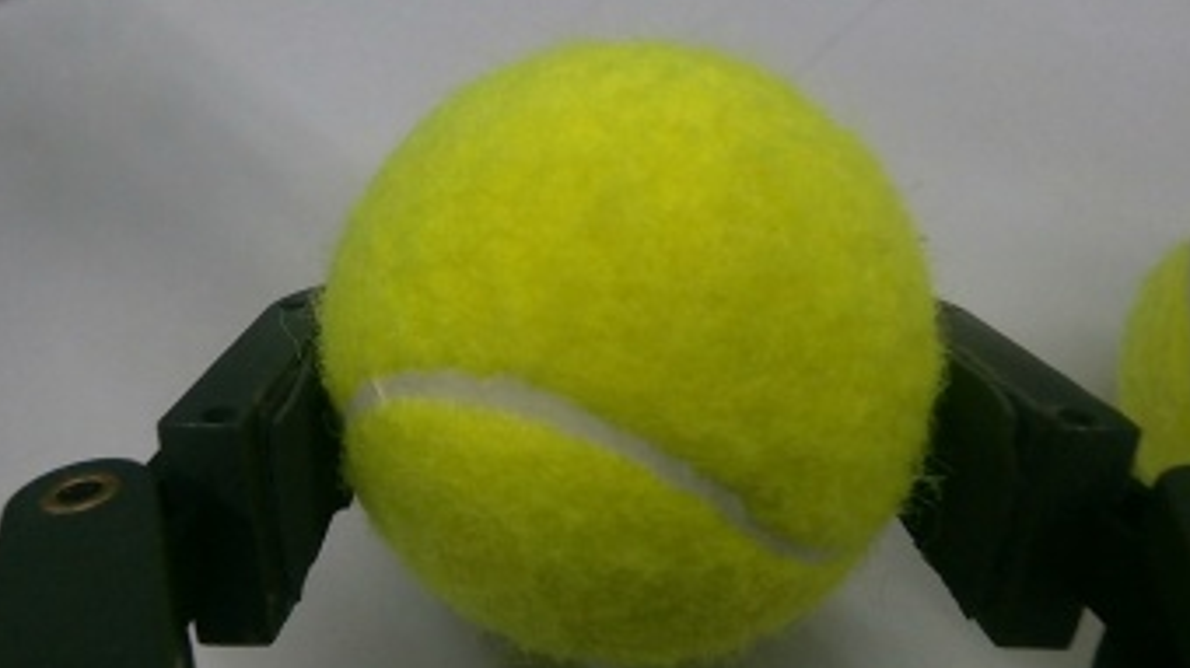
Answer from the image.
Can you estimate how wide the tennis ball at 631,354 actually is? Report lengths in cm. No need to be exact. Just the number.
5
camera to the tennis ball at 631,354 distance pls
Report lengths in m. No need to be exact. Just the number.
0.05
